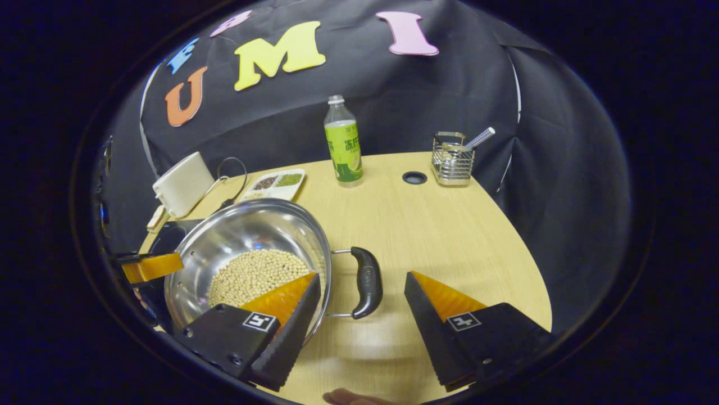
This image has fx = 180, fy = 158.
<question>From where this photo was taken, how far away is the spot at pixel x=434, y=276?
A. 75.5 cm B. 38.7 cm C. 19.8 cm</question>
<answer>C</answer>
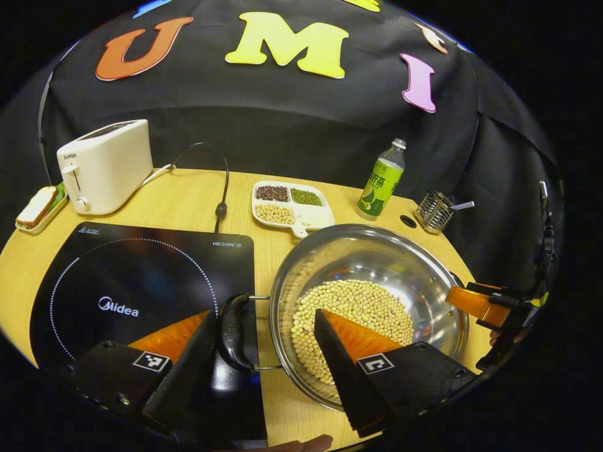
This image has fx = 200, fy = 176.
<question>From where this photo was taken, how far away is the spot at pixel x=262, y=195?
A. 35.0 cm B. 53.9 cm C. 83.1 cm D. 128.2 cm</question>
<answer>A</answer>
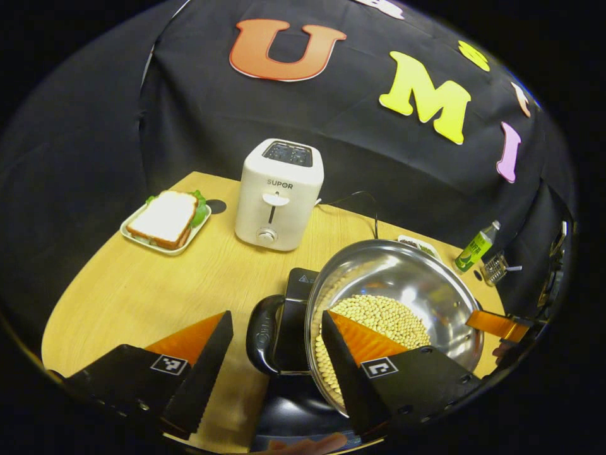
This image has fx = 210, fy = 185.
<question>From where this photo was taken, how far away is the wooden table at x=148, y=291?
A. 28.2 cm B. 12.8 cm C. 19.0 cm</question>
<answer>C</answer>
